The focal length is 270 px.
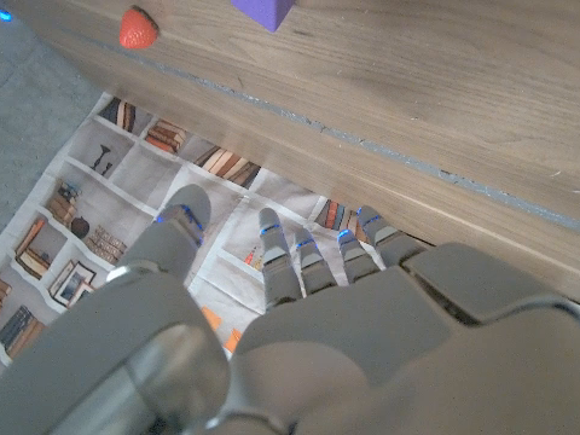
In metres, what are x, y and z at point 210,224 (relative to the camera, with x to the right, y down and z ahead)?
(-0.192, 0.016, 0.692)

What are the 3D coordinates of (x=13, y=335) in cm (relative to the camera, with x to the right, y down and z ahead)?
(-69.5, 27.6, 75.7)

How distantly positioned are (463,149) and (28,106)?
1.097m

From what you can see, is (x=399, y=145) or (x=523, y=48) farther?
(x=399, y=145)

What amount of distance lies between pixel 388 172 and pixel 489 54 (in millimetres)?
207

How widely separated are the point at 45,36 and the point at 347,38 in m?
0.914

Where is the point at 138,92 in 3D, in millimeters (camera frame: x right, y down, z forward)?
(-385, -295, 747)

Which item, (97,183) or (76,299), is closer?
(76,299)

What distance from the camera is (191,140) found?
31.52 inches

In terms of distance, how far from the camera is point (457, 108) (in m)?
0.228

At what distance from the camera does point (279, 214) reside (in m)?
0.650

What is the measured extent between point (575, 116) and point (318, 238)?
0.454 metres

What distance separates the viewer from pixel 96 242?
2.572 ft

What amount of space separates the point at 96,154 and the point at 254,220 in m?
0.608

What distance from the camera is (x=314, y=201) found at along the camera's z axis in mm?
641

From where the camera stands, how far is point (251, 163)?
0.722 meters

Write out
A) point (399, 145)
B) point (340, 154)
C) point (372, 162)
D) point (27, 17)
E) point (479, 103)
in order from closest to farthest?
point (479, 103), point (399, 145), point (372, 162), point (340, 154), point (27, 17)

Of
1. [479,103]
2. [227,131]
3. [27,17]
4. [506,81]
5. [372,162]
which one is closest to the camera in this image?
[506,81]

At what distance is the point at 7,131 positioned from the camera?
0.829 m

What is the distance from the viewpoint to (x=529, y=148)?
0.217 meters

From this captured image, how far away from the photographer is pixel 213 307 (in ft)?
2.032

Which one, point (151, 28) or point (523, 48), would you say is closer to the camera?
point (523, 48)

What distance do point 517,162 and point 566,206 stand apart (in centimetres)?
7.1
